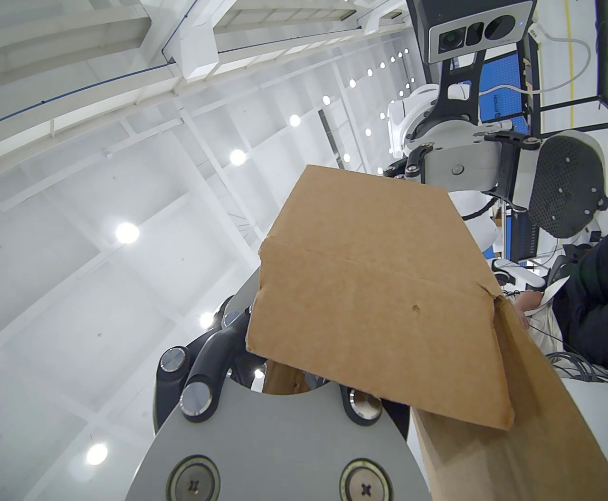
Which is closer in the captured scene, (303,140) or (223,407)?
(223,407)

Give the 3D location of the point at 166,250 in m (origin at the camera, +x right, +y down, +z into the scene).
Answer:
(-1.816, 0.100, 3.435)

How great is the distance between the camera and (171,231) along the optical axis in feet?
11.414

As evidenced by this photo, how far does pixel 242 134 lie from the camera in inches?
164.54

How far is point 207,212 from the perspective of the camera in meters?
3.771

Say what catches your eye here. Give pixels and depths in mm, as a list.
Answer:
- carton [380, 308]: 63 mm

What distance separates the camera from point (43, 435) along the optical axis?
2564 mm

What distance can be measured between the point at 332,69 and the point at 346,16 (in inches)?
55.20

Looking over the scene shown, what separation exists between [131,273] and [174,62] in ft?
10.166

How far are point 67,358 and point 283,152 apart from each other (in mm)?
4727

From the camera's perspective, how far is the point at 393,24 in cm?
552.7

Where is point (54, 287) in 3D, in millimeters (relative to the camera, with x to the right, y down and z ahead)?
(-2823, 537, 2704)

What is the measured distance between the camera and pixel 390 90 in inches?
264.08

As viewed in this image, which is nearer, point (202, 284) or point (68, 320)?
point (68, 320)

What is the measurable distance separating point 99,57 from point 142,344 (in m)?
4.064

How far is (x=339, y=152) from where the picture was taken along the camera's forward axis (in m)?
5.786

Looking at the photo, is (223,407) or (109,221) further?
(109,221)

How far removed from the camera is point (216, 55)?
2968 mm
